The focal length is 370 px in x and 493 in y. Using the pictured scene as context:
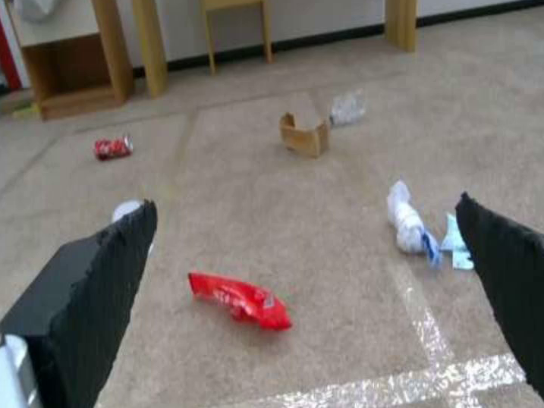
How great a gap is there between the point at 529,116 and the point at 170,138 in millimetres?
1248

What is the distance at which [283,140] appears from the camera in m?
1.206

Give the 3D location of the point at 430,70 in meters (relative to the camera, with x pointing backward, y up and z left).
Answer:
(-1.625, 0.442, -0.703)

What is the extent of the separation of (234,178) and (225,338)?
52.3 cm

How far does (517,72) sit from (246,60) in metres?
1.408

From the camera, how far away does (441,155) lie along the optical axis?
41.22 inches

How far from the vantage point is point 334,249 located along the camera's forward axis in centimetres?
79.7

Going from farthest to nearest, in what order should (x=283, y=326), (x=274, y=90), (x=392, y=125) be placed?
(x=274, y=90) > (x=392, y=125) > (x=283, y=326)

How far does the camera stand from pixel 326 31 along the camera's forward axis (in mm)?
2313

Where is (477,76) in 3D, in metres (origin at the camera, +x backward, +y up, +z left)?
(-1.490, 0.389, -0.839)

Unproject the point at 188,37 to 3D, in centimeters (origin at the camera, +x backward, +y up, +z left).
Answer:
(-229.1, 76.6, 50.8)

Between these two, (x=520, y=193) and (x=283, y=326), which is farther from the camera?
(x=520, y=193)

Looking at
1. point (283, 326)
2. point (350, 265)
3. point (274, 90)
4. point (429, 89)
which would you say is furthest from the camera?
point (274, 90)

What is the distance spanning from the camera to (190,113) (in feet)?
5.440

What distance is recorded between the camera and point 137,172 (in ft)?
4.106

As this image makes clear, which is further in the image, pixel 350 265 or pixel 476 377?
pixel 350 265

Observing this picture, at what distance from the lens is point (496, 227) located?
10.1 cm

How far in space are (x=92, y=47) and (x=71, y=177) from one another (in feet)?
3.130

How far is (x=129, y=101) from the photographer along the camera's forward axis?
1950 mm

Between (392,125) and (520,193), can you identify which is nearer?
(520,193)

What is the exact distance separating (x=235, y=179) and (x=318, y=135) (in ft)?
0.886

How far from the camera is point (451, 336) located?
58.5 centimetres

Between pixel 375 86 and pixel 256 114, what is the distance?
20.23 inches
